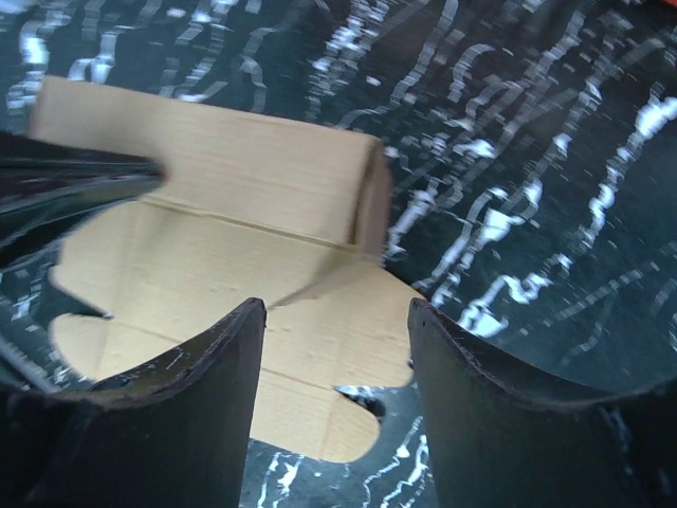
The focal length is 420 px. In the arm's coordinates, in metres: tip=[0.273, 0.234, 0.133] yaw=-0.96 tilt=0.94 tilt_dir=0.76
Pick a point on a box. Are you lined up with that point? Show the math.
Box: at (269, 211)
Spot straight below the gripper: (376, 299)
Gap right in the picture: about -0.036 m
Gap up in the picture: about 0.042 m
Picture right, in the arm's axes = (cos(yaw), sin(yaw)) = (cos(-0.96), sin(-0.96)) = (0.574, -0.819)
Picture up, in the arm's axes = (-sin(yaw), cos(yaw)) = (0.819, 0.574)
Move = gap right * picture right + gap up * picture up = -0.036 * (0.574, -0.819) + 0.042 * (0.819, 0.574) = (0.014, 0.054) m
New position = tip + move = (0.273, 0.234) + (0.014, 0.054) = (0.287, 0.288) m
Length of the move = sqrt(0.014^2 + 0.054^2) = 0.056 m
Lined up (within 0.02 m)? 0.056 >= 0.02, so no
